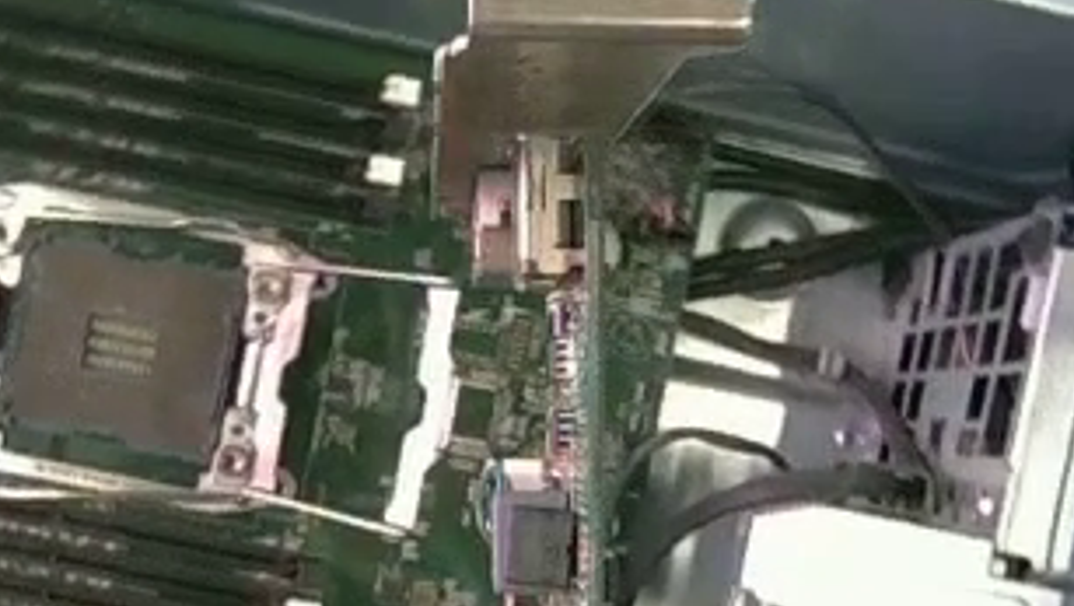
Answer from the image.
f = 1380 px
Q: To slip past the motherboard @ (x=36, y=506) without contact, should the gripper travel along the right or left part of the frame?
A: right
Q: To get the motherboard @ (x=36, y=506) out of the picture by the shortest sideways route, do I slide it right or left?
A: left
